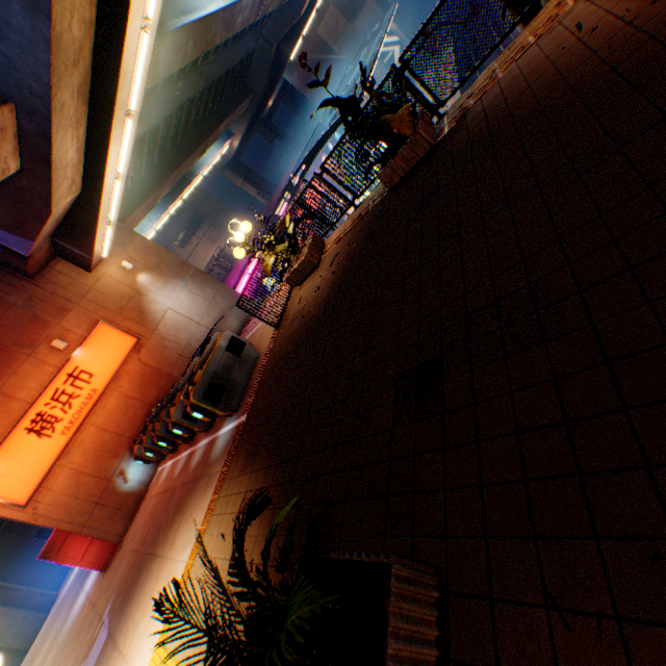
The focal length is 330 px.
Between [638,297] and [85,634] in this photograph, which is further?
[85,634]

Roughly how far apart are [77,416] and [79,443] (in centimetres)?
96

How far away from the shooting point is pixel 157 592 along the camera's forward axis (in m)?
6.08

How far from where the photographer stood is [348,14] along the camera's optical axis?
36.7 m

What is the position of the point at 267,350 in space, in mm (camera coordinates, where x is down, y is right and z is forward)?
(424, -1605, 8219)

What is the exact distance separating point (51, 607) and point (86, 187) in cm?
2319

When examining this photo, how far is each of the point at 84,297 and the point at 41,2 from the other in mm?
10402

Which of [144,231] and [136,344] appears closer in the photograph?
[136,344]

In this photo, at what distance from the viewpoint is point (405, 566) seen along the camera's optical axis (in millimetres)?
1876

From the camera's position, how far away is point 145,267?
16.2 m

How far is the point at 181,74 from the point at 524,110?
2386 centimetres

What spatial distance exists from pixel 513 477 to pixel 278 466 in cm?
337

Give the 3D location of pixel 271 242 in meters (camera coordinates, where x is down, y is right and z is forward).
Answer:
(-2.16, -1.48, 7.98)

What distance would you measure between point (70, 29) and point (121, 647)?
1230 centimetres

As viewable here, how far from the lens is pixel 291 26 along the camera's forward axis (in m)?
30.5

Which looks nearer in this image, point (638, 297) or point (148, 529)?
point (638, 297)

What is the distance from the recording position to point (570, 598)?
154cm

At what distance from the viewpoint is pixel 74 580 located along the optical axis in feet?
56.1

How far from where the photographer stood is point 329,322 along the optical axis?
5.81m

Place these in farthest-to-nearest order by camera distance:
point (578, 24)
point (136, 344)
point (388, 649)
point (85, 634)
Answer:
point (136, 344) → point (85, 634) → point (578, 24) → point (388, 649)

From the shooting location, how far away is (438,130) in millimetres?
6086

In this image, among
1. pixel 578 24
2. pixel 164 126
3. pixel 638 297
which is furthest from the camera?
pixel 164 126

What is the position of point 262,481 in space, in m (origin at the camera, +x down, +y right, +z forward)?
(2.14, -1.02, 4.82)
